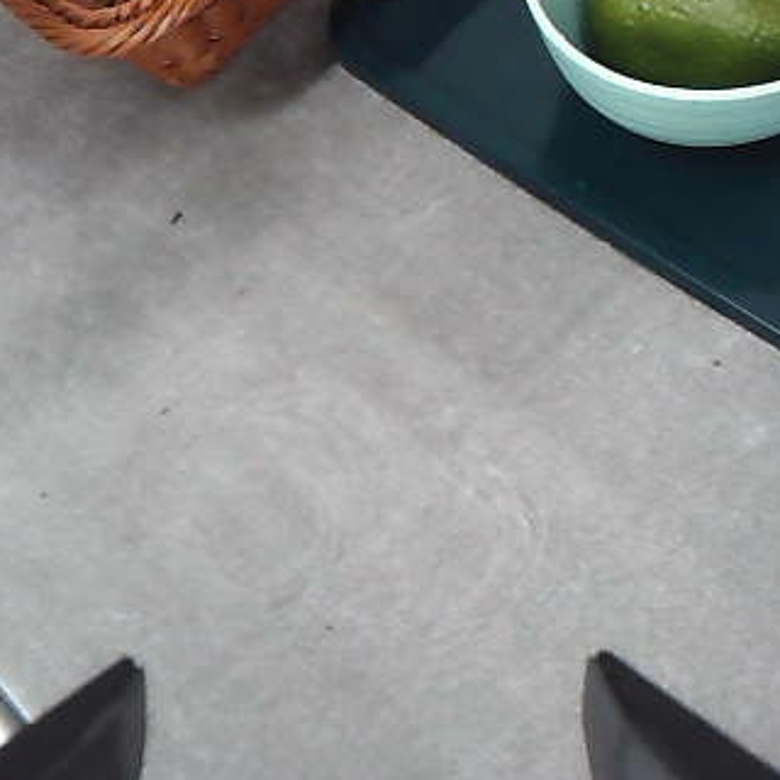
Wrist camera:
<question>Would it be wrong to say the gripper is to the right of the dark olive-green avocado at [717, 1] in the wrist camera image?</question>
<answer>yes</answer>
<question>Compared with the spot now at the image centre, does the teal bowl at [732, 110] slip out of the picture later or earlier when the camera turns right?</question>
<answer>later</answer>
